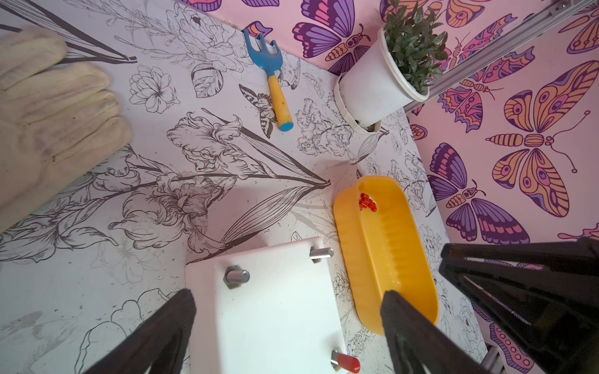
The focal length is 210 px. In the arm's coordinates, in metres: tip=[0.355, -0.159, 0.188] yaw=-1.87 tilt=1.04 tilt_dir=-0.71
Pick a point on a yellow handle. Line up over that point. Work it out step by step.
Yellow handle: pixel (279, 103)
Where the gripper would land: (235, 298)
Error right in the picture ~ 0.079 m
Error up in the picture ~ 0.279 m
Picture right, in the arm's axes = (cos(yaw), sin(yaw)) = (cos(-1.87), sin(-1.87)) = (-0.295, -0.956)
Picture up, in the arm's axes = (-sin(yaw), cos(yaw)) = (0.956, -0.295)
Move = error right * picture right + error up * picture up = 0.079 * (-0.295, -0.956) + 0.279 * (0.956, -0.295) = (0.243, -0.158) m
Target = tip + move = (0.355, -0.159) + (0.243, -0.158) = (0.598, -0.317) m
Length of the move = sqrt(0.243**2 + (-0.158)**2) = 0.290 m
Lined up already (within 0.02 m)? 0.290 >= 0.02, so no
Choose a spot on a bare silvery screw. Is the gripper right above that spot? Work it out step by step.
Bare silvery screw: pixel (236, 275)
Where the gripper would land: (235, 298)
Error right in the picture ~ -0.003 m
Error up in the picture ~ 0.013 m
Picture right, in the arm's axes = (cos(yaw), sin(yaw)) = (cos(-1.87), sin(-1.87)) = (-0.295, -0.956)
Picture up, in the arm's axes = (-sin(yaw), cos(yaw)) = (0.956, -0.295)
Move = error right * picture right + error up * picture up = -0.003 * (-0.295, -0.956) + 0.013 * (0.956, -0.295) = (0.013, -0.001) m
Target = tip + move = (0.355, -0.159) + (0.013, -0.001) = (0.368, -0.160) m
Length of the move = sqrt(0.013**2 + (-0.001)**2) = 0.013 m
Lined up (within 0.02 m)? 0.013 < 0.02, so yes
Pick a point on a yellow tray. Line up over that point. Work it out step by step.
Yellow tray: pixel (381, 244)
Where the gripper would land: (235, 298)
Error right in the picture ~ 0.348 m
Error up in the picture ~ 0.082 m
Picture right, in the arm's axes = (cos(yaw), sin(yaw)) = (cos(-1.87), sin(-1.87)) = (-0.295, -0.956)
Picture up, in the arm's axes = (-sin(yaw), cos(yaw)) = (0.956, -0.295)
Move = error right * picture right + error up * picture up = 0.348 * (-0.295, -0.956) + 0.082 * (0.956, -0.295) = (-0.024, -0.357) m
Target = tip + move = (0.355, -0.159) + (-0.024, -0.357) = (0.331, -0.516) m
Length of the move = sqrt((-0.024)**2 + (-0.357)**2) = 0.358 m
Lined up already (within 0.02 m)? 0.358 >= 0.02, so no
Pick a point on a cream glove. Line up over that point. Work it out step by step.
Cream glove: pixel (63, 130)
Where the gripper would land: (235, 298)
Error right in the picture ~ -0.148 m
Error up in the picture ~ 0.133 m
Picture right, in the arm's axes = (cos(yaw), sin(yaw)) = (cos(-1.87), sin(-1.87)) = (-0.295, -0.956)
Picture up, in the arm's axes = (-sin(yaw), cos(yaw)) = (0.956, -0.295)
Move = error right * picture right + error up * picture up = -0.148 * (-0.295, -0.956) + 0.133 * (0.956, -0.295) = (0.171, 0.102) m
Target = tip + move = (0.355, -0.159) + (0.171, 0.102) = (0.526, -0.057) m
Length of the move = sqrt(0.171**2 + 0.102**2) = 0.199 m
Lined up already (within 0.02 m)? 0.199 >= 0.02, so no
